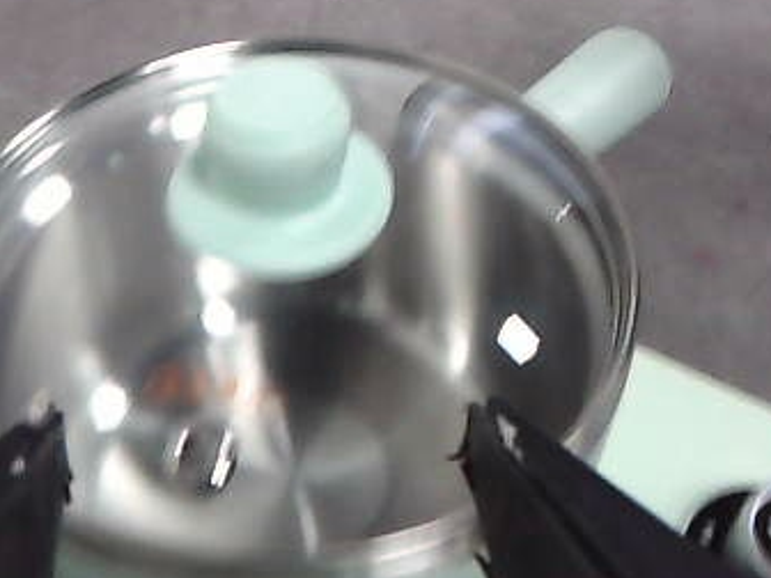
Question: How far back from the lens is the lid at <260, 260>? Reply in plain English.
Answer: I'd say 21.7 centimetres.

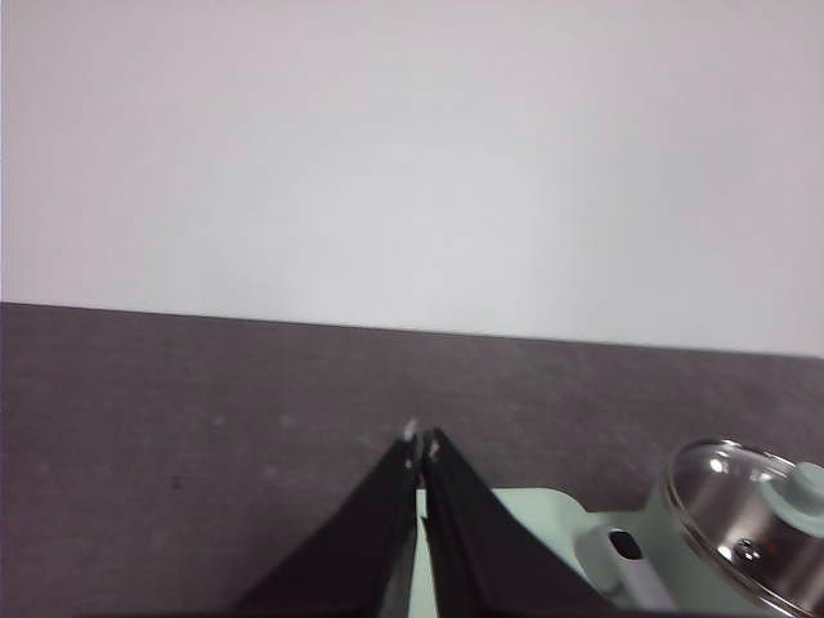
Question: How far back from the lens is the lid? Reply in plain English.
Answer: I'd say 45.0 centimetres.

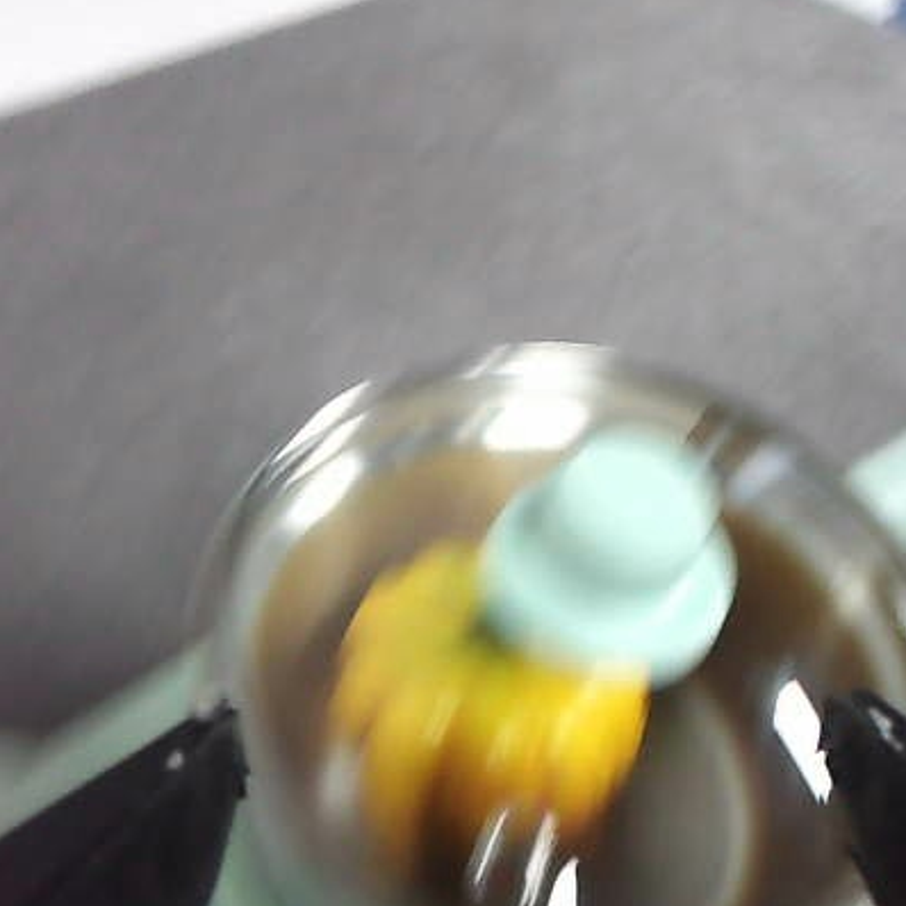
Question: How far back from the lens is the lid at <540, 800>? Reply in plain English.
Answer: I'd say 20.0 centimetres.

